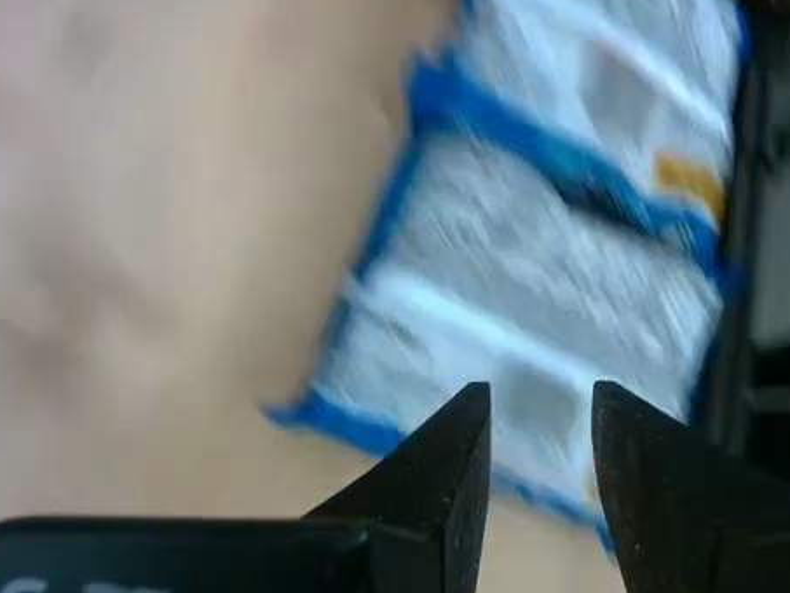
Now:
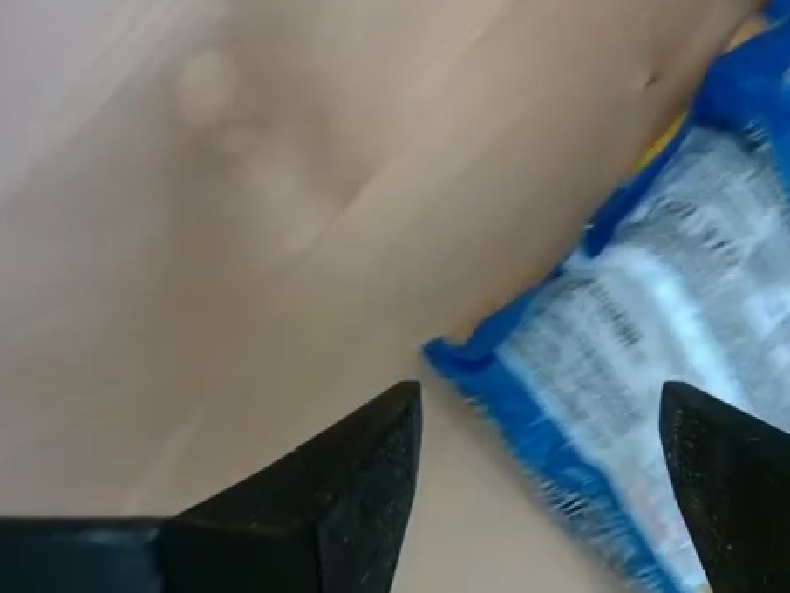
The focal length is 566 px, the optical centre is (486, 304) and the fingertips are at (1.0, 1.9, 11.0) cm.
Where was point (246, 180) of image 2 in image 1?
[83, 355]
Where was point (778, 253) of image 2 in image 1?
[520, 210]
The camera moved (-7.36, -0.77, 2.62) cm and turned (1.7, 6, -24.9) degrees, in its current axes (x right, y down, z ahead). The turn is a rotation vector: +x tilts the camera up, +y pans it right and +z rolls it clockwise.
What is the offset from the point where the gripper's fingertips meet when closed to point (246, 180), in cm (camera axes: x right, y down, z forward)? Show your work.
In image 1: (83, 355)
Lens distortion: small
Without the rotation = (83, 355) rotated by (-1.7, -6, 24.9) degrees = (3, 174)
Parallax in x = 3 - 246 = -243 px
Pixels from centre = 3 - 486 = -483 px
Depth = (focal length * move right - pixels from centre * move ahead) / parallax = (566 * (-7.36) - (-483) * 2.62) / (-243) = (-4165.76 - (-1265.46)) / (-243) = -2900.3 / (-243) = 11.9 cm
Right of the camera = (x - centre x) * depth / focal length = (246 - 486) * 11.9 / 566 = -5.0 cm
Down from the camera = (y - centre y) * depth / focal length = (180 - 304) * 11.9 / 566 = -2.6 cm
From the fingertips = (right, down, depth) - fingertips = (-5.0, -2.6, 11.9) - (1.0, 1.9, 11.0) = (-6.0, -4.5, 0.9) cm
If I closed now, would that point be between the fingertips? no
